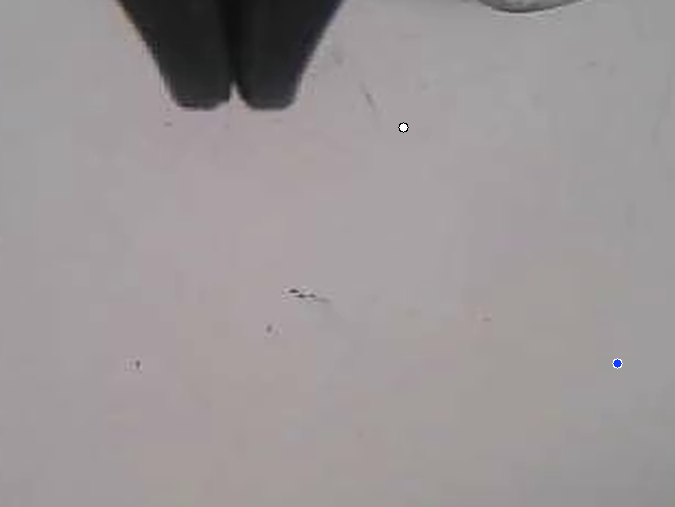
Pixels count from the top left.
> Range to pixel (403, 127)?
28.3 centimeters
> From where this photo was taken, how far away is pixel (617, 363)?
37.8 centimeters
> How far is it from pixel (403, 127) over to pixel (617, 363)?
14.2 centimeters
